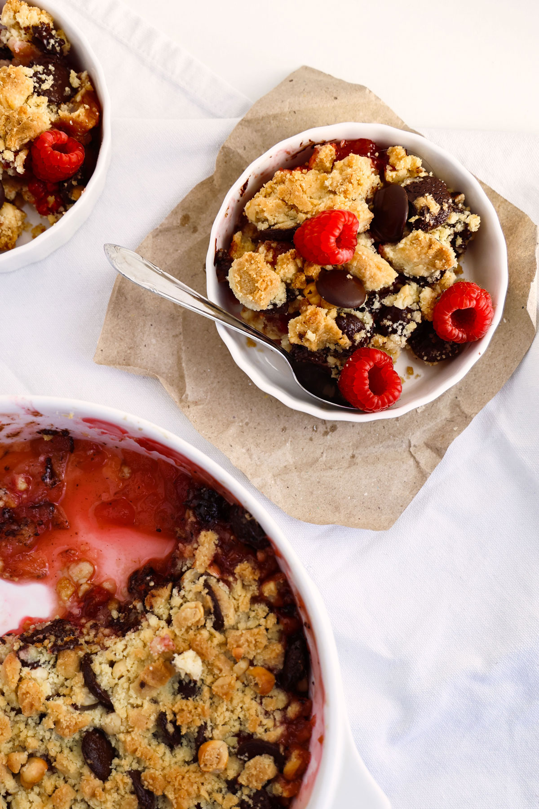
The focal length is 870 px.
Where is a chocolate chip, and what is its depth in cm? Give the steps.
Position in the image: (94, 683)
Opposite edges: (82, 655), (109, 710)
Size in pixels = sqrt((109 - 82)^2 + (710 - 655)^2) = 61 px
Real size ≈ 2.4 cm
Distance from the camera = focal length * real size / size in pixels = 870 * 2.4 / 61 = 34.2 cm
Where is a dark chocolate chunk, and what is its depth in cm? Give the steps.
Position in the image: (53, 636)
Opposite edges: (20, 638), (77, 634)
Size in pixels = sqrt((77 - 20)^2 + (638 - 634)^2) = 57 px
Real size ≈ 2.3 cm
Distance from the camera = focal length * real size / size in pixels = 870 * 2.3 / 57 = 35.1 cm
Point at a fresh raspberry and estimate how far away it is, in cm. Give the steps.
Position in the image: (370, 380)
Opposite edges: (353, 353), (386, 407)
Size in pixels = sqrt((386 - 353)^2 + (407 - 353)^2) = 63 px
Real size ≈ 2.5 cm
Distance from the camera = focal length * real size / size in pixels = 870 * 2.5 / 63 = 34.5 cm
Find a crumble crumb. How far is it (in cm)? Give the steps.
Position in the image: (314, 193)
Opposite edges: (245, 210), (379, 179)
Size in pixels = sqrt((379 - 245)^2 + (210 - 179)^2) = 138 px
Real size ≈ 5.5 cm
Distance from the camera = focal length * real size / size in pixels = 870 * 5.5 / 138 = 34.7 cm
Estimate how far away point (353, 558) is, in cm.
38.2
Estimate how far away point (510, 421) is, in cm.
38.6
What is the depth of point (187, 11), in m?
0.389
